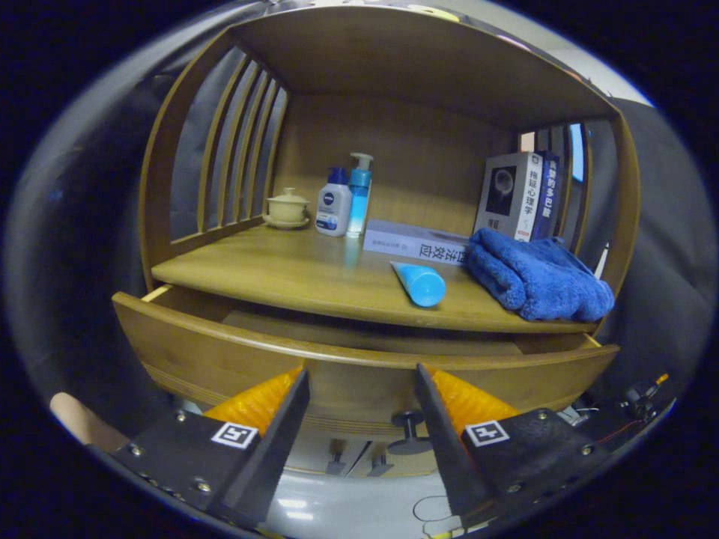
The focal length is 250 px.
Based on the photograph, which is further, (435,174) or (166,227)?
(435,174)

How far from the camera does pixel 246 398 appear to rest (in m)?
0.09

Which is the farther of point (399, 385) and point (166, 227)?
point (166, 227)

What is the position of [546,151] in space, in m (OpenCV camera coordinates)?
(0.329, -0.249, 0.289)

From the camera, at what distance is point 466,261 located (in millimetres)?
363

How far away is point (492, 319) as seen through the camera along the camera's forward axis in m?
0.20

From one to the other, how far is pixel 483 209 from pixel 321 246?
369 mm

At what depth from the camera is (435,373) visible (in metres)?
0.13

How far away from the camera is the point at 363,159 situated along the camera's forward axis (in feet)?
1.46

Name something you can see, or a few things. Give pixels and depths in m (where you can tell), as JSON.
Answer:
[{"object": "blue pump bottle", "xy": [359, 193], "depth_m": 0.430}, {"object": "blue tube", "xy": [419, 283], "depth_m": 0.194}, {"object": "countertop", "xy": [301, 273], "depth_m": 0.238}, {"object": "folded blue towel", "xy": [535, 278], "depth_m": 0.192}, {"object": "dark knob", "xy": [409, 430]}, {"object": "flat book", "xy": [415, 242], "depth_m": 0.361}]

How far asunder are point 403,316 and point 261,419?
13.8 cm

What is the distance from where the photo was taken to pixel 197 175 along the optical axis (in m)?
0.49

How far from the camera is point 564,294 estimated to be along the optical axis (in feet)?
0.59

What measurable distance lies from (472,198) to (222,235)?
20.29 inches

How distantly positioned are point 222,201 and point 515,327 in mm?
403

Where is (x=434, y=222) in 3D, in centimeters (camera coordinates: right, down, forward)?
(16.7, -12.2, 52.6)

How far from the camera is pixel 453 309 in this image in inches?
8.20

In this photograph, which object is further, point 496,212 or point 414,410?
point 496,212
